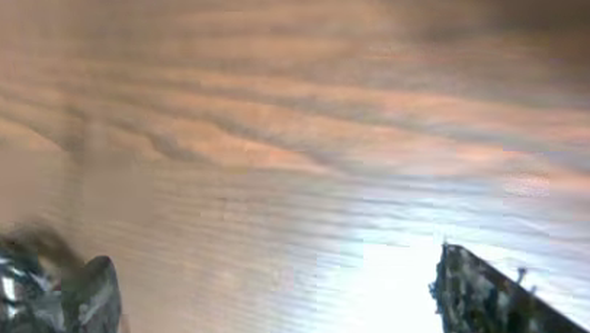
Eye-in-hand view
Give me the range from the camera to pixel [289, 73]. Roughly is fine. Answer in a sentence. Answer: It's about 20cm away.
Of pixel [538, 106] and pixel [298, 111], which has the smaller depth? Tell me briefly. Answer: Pixel [538, 106], it seems.
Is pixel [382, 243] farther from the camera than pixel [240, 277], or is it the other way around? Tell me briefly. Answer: pixel [240, 277]
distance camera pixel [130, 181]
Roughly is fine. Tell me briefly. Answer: Around 25cm.
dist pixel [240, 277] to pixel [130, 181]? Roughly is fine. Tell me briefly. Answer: Roughly 8cm.
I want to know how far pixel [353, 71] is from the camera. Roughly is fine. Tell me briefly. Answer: Maybe 18cm.
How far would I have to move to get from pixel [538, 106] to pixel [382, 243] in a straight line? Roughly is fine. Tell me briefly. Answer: 7cm or so.
